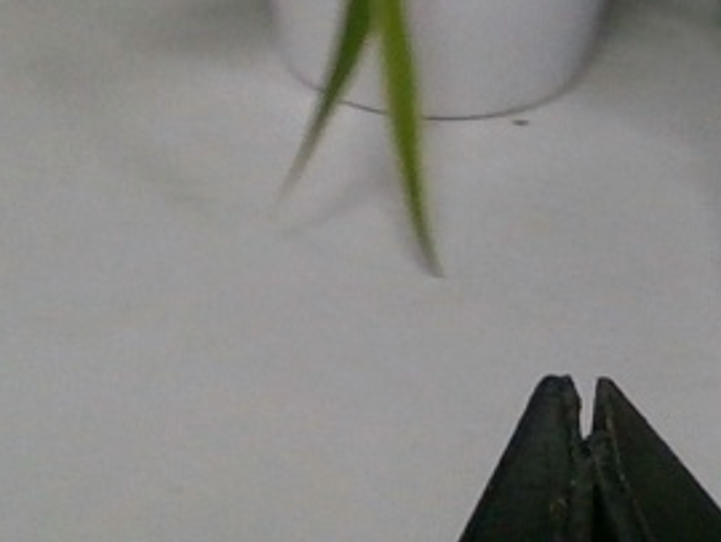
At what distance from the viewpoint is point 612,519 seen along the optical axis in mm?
79

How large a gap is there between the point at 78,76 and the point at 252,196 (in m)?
0.13

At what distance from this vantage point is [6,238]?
373 millimetres

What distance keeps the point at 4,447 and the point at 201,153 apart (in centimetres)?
15.7

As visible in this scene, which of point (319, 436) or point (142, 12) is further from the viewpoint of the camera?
point (142, 12)

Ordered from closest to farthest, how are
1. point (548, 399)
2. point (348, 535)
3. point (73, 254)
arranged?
1. point (548, 399)
2. point (348, 535)
3. point (73, 254)

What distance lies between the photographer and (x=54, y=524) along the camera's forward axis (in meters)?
0.27

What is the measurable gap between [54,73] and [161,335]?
19.1 cm

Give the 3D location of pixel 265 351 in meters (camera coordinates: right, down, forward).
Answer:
(-0.028, 0.024, 0.325)

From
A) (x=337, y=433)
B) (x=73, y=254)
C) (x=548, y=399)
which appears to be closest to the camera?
(x=548, y=399)

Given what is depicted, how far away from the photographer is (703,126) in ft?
1.43

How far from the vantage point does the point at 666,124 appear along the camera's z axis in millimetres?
436

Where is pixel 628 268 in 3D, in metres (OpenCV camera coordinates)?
(0.092, -0.001, 0.357)

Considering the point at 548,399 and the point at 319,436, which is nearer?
the point at 548,399

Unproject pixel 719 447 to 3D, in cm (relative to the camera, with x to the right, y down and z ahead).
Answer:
(9.9, 4.9, 28.9)

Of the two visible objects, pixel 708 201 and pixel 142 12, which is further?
pixel 142 12

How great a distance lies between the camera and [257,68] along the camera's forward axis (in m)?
0.48

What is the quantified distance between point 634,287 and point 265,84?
195mm

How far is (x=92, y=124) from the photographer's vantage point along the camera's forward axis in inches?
17.18

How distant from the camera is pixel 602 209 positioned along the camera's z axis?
1.267 feet

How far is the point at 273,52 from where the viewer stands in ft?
1.61

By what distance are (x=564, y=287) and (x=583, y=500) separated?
0.27 metres

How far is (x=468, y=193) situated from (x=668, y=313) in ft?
0.30
